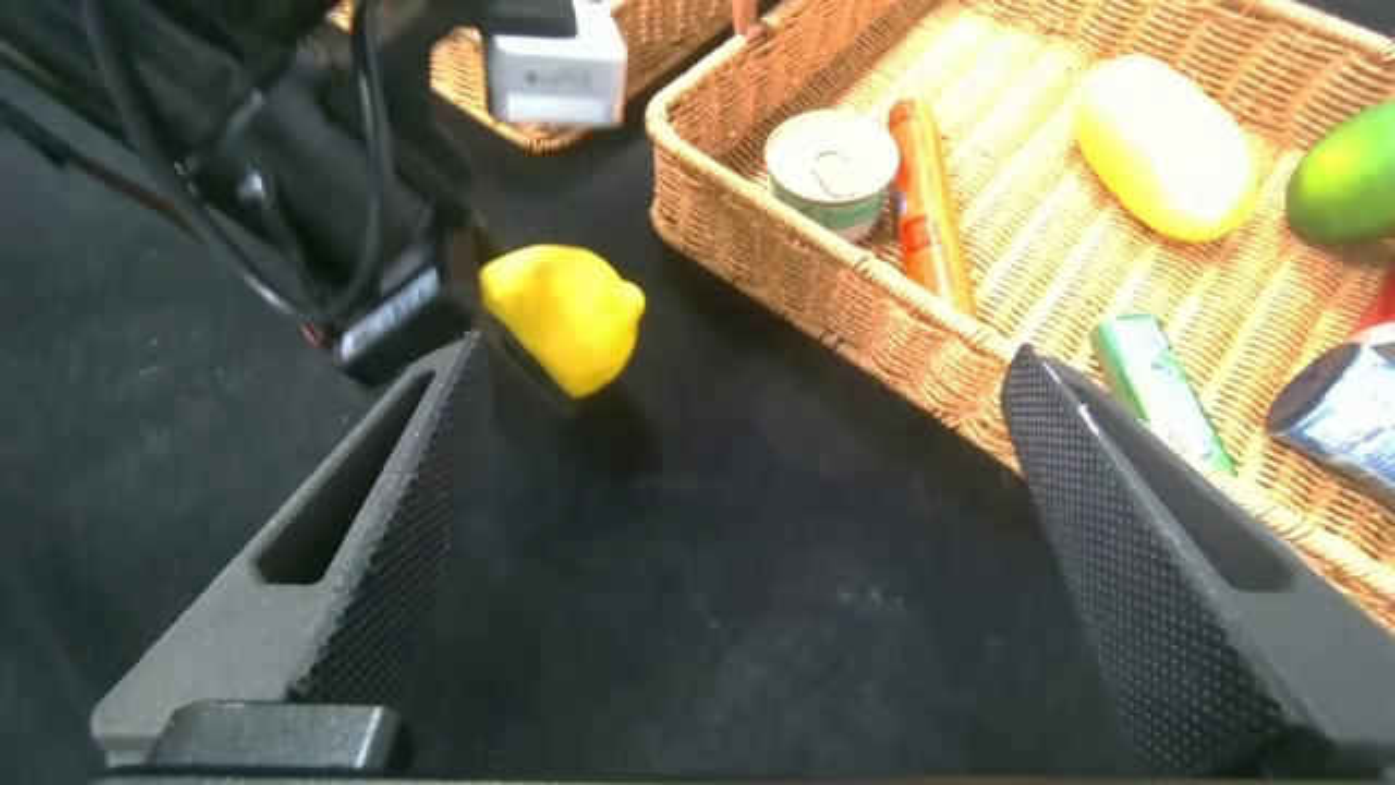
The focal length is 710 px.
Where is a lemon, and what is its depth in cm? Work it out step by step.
Position in the image: (563, 317)
Edges: (513, 251), (627, 366)
Span in pixels = sqrt((627 - 513)^2 + (366 - 251)^2) = 162 px
Actual span ≈ 6.5 cm
Distance = focal length * actual span / span in pixels = 710 * 6.5 / 162 = 28.5 cm
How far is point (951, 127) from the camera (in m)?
0.430
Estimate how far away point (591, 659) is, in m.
0.279
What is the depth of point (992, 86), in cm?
44.9
